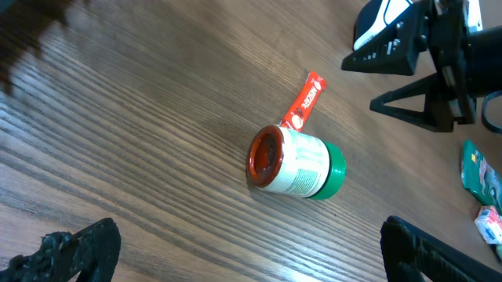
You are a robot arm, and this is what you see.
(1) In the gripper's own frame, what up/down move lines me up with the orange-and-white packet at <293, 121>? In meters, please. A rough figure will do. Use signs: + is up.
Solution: -0.05
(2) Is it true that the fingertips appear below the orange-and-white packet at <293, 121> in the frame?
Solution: yes
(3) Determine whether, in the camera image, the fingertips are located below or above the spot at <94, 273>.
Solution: above
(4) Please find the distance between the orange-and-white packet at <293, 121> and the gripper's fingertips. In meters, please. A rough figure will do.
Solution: 0.24
